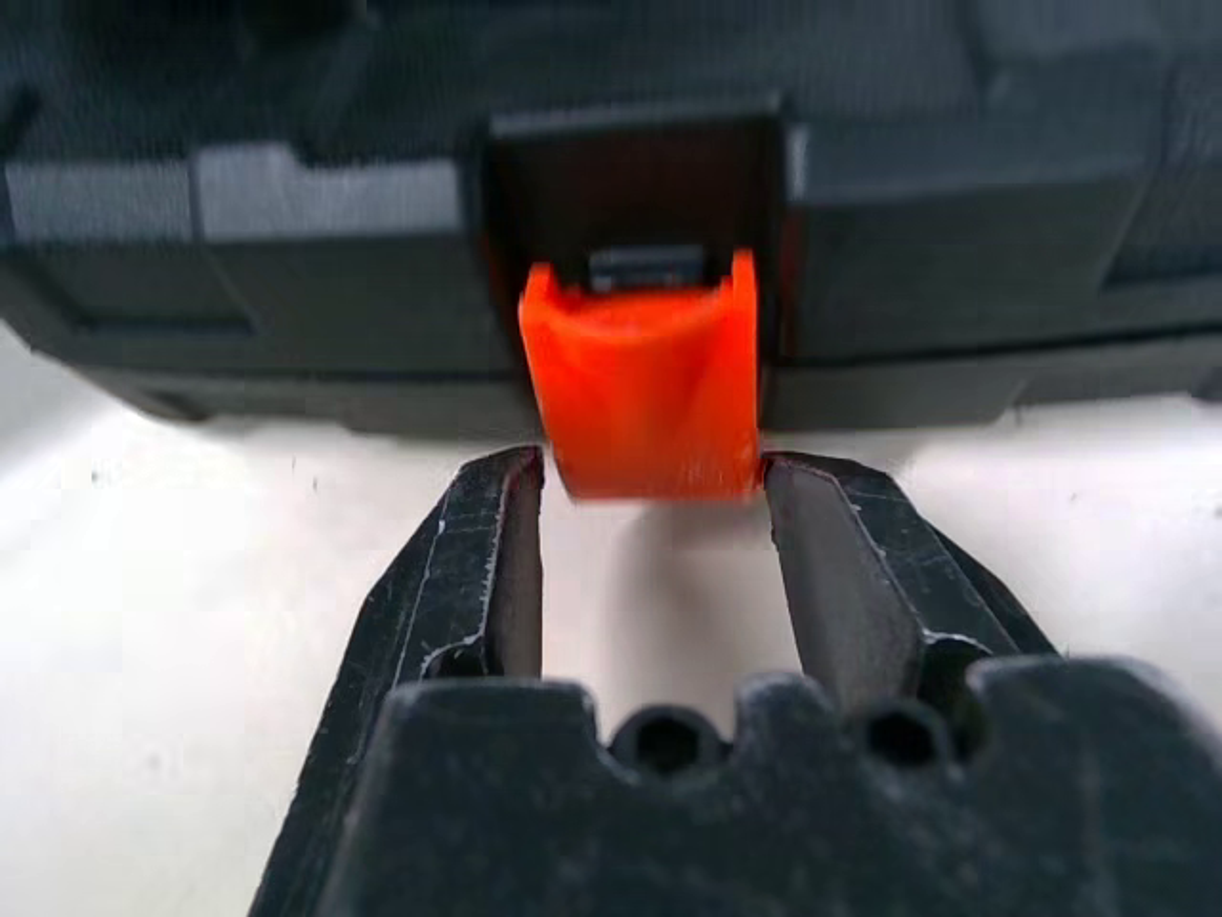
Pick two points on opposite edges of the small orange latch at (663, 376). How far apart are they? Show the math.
Physical span ≈ 2.7 cm
Opposite edges: (532, 379), (754, 374)
Apparent span = √((754 - 532)² + (379 - 374)²) = 222 px
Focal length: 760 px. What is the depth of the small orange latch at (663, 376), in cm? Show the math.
Distance from the camera = focal length × physical span / apparent span = 760 × 2.7 / 222 = 9.2 cm
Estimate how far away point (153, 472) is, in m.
0.148
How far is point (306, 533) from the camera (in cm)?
13.7
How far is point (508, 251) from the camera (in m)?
0.088
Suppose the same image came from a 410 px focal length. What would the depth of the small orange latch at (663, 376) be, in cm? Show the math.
Distance from the camera = focal length × physical span / apparent span = 410 × 2.7 / 222 = 5.0 cm
